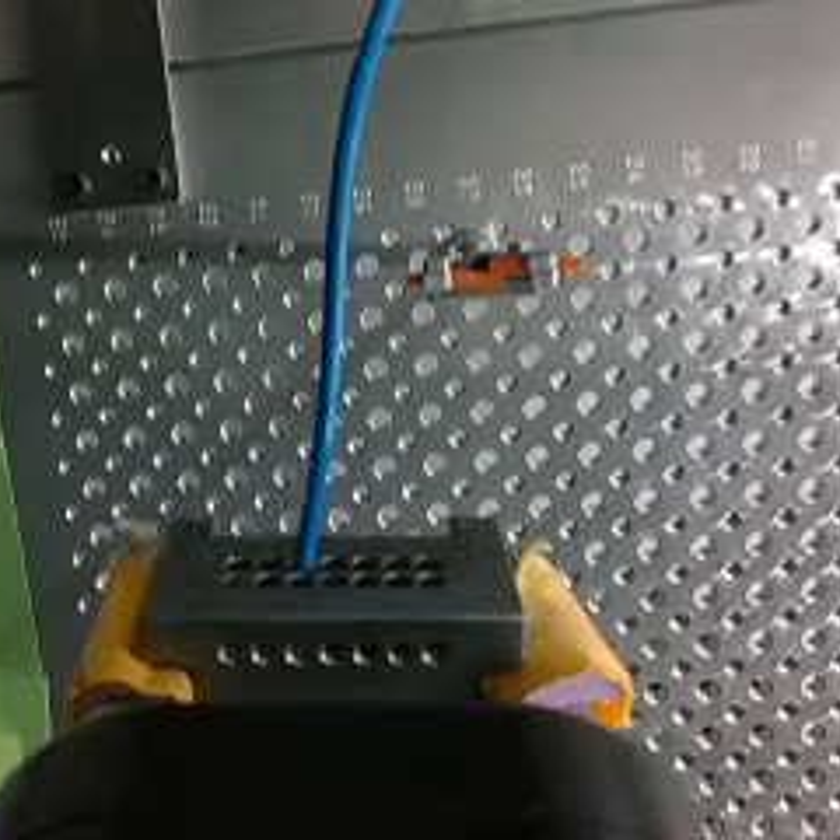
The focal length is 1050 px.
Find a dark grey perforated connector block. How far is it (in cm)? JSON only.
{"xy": [341, 586], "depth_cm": 12.1}
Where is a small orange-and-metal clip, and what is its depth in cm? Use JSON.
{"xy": [488, 271], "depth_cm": 24.6}
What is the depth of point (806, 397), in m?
0.395
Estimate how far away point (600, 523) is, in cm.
41.2
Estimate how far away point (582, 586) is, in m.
0.419
